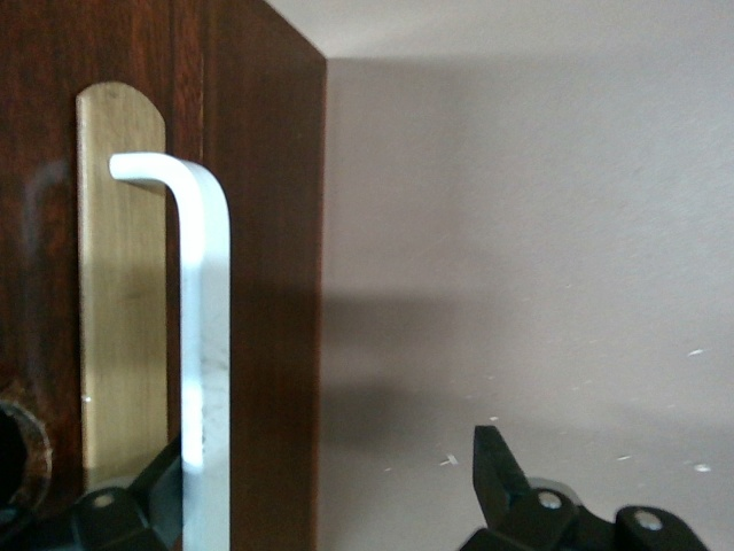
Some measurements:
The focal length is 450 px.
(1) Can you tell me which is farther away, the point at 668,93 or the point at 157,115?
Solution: the point at 668,93
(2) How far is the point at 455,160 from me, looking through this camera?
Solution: 24.4 cm
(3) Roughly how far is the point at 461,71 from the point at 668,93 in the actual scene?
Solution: 10.0 cm
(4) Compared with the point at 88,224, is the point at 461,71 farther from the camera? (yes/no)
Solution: yes
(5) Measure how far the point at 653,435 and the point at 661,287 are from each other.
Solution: 7.3 cm
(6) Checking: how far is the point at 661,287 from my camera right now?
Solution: 21.1 cm
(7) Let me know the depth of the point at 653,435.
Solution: 21.6 cm
